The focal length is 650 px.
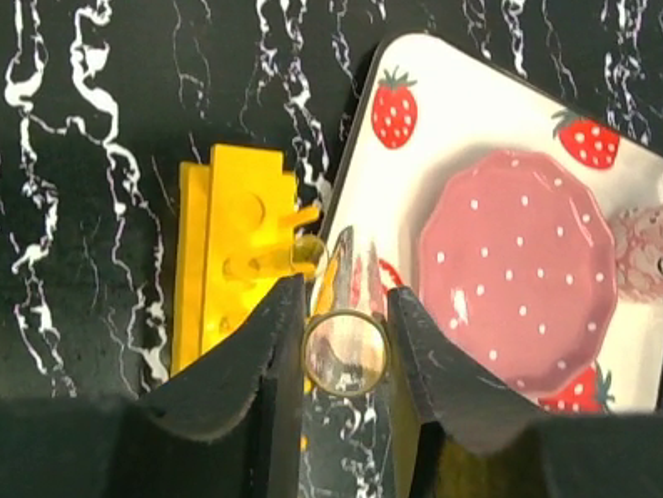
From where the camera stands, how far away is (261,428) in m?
0.066

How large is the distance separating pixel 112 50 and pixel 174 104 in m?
0.051

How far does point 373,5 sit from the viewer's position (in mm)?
493

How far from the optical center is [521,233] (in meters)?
0.522

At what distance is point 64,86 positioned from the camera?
40.9cm

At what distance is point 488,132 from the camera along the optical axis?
1.723 ft

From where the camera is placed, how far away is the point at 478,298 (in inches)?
19.88

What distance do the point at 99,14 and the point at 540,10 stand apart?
0.368m

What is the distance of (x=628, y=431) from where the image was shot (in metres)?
0.034

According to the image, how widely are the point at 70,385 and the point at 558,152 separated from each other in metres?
0.419

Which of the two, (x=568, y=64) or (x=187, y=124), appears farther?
(x=568, y=64)

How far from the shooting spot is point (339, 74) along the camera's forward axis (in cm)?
48.1

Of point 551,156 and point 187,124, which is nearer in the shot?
point 187,124

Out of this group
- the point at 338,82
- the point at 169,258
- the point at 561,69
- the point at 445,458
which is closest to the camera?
the point at 445,458

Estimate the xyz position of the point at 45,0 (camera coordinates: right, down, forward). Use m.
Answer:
(-0.179, -0.156, 0.405)

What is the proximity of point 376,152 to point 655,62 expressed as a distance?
0.328 m

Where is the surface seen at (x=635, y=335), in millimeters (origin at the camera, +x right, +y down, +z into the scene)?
(273, 77, 576)

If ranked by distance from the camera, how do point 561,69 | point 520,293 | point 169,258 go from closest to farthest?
1. point 169,258
2. point 520,293
3. point 561,69

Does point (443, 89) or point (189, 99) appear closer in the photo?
point (189, 99)

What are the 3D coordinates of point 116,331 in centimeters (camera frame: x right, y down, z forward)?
(-13.5, 5.1, 41.7)

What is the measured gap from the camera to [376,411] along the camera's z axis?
484mm

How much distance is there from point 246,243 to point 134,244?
0.104m
